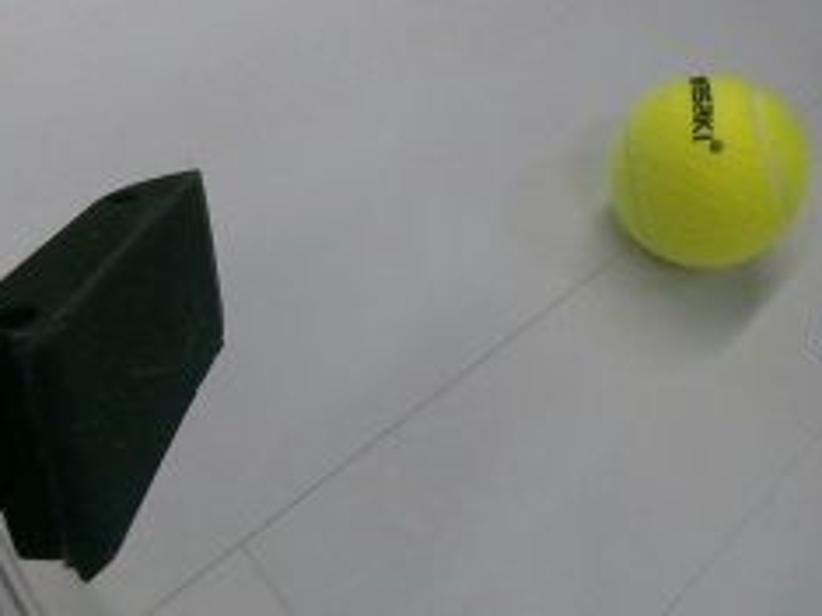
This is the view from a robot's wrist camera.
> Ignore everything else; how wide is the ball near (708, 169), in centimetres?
About 6.3 centimetres, judging by the image.
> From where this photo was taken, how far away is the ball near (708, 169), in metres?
Looks like 0.236 metres.
